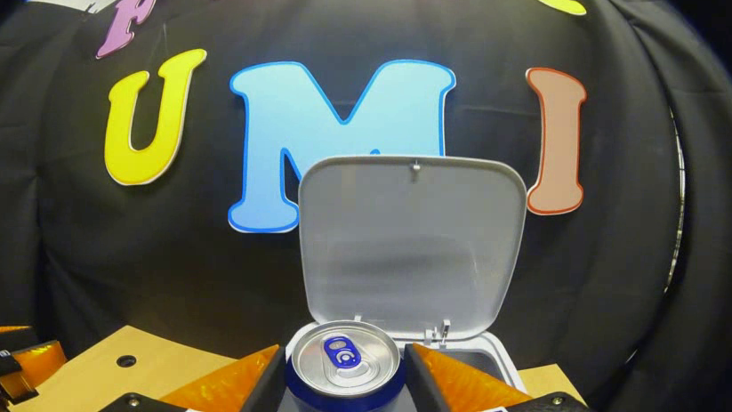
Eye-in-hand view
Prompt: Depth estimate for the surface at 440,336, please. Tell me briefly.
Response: 24.9 cm.

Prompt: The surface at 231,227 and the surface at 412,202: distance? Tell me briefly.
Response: Straight line: 31.7 cm.

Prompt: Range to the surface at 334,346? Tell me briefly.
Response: The depth is 11.9 cm.

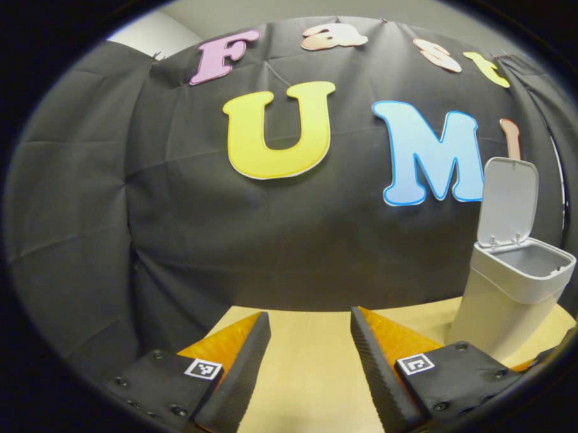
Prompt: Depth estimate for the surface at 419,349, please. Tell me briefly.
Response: 6.6 cm.

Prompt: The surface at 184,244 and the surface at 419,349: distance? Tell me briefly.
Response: Straight line: 71.1 cm.

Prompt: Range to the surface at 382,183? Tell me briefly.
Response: The depth is 49.5 cm.

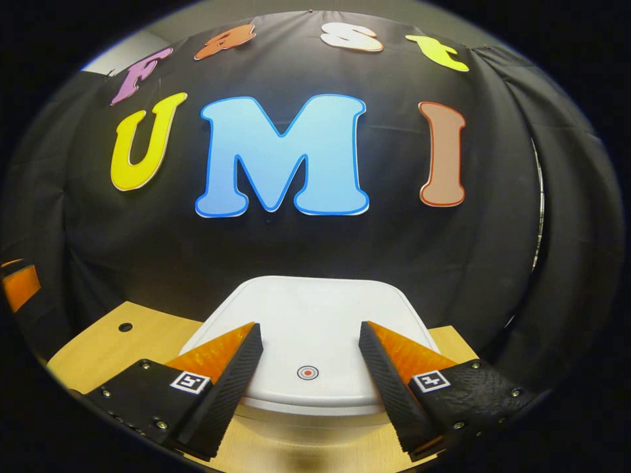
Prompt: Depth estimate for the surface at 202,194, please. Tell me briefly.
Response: 37.8 cm.

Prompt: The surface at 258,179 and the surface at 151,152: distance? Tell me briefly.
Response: Straight line: 30.7 cm.

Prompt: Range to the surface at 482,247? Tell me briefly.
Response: The depth is 44.3 cm.

